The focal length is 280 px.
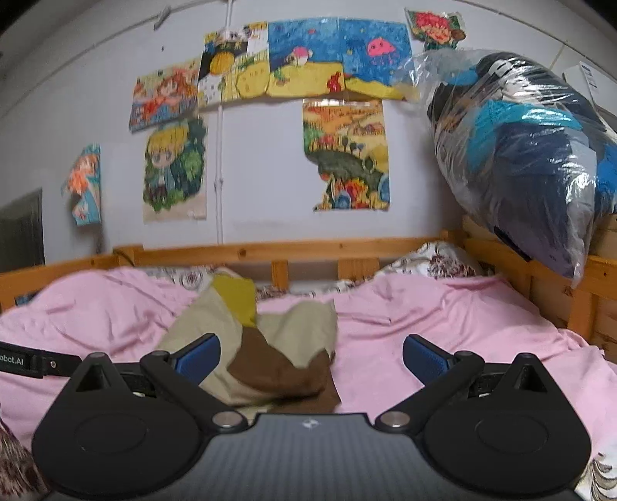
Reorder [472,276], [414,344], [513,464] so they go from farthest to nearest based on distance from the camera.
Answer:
[472,276], [414,344], [513,464]

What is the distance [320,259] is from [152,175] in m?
0.662

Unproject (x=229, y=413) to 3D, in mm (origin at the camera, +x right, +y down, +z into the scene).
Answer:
(-19, 34, 57)

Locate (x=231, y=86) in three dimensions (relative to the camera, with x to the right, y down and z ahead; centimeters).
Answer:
(-27.4, -60.8, 79.9)

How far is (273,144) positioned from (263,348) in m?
0.664

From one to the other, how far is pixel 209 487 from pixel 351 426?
3.2 cm

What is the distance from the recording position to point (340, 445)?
1.87 inches

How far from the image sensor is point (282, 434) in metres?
0.051

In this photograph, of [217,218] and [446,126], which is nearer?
[446,126]

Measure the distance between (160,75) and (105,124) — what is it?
31.1 cm

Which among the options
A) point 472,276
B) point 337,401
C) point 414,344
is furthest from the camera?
point 472,276

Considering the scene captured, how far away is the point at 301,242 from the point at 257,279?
0.573 ft

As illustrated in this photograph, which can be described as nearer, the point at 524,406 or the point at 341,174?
the point at 524,406

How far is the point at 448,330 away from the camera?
46.6cm

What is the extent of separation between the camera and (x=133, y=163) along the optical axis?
0.856 m

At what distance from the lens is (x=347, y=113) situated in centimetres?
81.2

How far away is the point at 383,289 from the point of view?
65.0 cm

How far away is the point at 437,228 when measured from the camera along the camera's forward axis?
0.849 metres

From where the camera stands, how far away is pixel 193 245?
0.825 m

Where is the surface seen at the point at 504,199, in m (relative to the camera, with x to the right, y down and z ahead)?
(0.319, -0.111, 0.386)

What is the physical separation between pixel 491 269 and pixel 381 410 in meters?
0.465

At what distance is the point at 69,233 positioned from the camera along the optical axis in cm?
90.2

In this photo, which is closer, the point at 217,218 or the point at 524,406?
the point at 524,406
